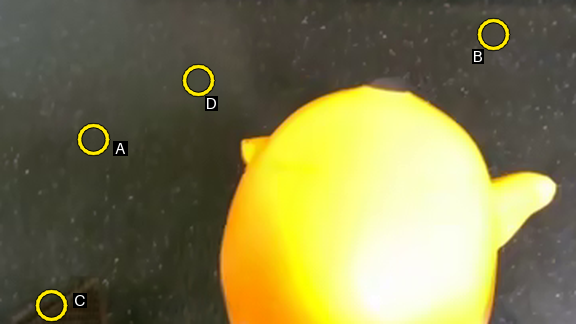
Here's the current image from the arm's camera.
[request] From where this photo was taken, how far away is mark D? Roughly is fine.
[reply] 268 mm.
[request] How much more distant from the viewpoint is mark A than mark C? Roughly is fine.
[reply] 186 mm.
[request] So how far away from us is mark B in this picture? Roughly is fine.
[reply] 235 mm.
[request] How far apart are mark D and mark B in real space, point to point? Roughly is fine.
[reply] 146 mm.
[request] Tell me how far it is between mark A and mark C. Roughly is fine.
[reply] 199 mm.
